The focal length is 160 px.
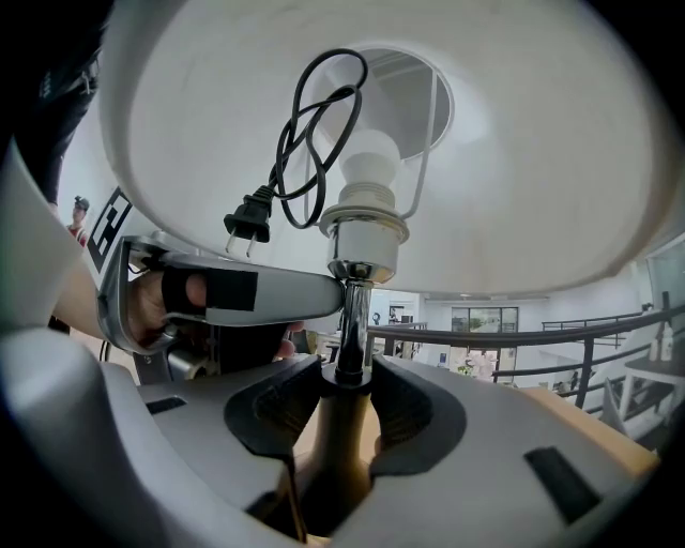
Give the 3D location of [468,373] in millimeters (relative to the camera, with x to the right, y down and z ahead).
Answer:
(482, 387, 493)

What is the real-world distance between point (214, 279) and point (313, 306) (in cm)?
5.0

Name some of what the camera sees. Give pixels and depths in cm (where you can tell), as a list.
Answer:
- brown stem (340, 422)
- chrome socket (359, 229): 9.5 cm

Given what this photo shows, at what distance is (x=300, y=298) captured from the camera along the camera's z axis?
82 millimetres

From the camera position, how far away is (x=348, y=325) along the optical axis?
0.098 metres

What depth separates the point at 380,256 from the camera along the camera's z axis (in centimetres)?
9.5

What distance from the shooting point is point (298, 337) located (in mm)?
1652

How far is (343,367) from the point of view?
3.80 inches

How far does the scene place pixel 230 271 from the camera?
65 millimetres

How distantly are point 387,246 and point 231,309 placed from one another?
0.091 metres

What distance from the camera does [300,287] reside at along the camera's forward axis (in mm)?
82

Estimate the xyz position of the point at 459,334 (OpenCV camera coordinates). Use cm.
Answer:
(70.1, 36.6, 85.1)

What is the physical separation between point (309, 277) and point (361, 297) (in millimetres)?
34

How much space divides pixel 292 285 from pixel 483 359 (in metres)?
0.777

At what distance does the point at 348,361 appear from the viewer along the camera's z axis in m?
0.096
